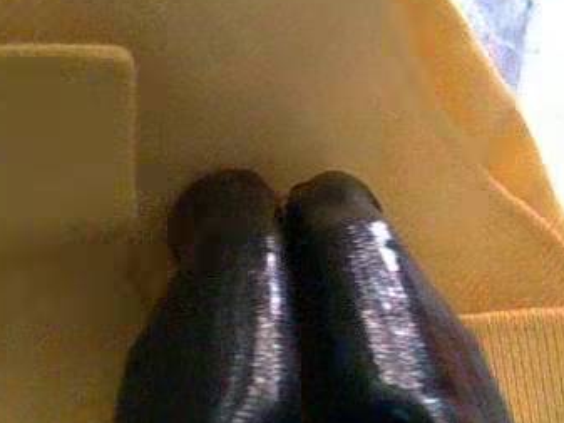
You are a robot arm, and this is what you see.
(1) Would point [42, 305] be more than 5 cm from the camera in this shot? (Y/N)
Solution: Y.
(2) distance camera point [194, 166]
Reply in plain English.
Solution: I'd say 9 cm.
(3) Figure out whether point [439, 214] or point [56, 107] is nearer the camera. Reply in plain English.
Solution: The closer one is point [56, 107].
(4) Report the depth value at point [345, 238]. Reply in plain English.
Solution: It's 7 cm away.
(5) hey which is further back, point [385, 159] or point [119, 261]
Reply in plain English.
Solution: Point [385, 159] is further away.
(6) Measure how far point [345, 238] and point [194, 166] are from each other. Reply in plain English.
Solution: That's roughly 3 cm.
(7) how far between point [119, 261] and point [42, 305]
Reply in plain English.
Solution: The distance is about 1 cm.
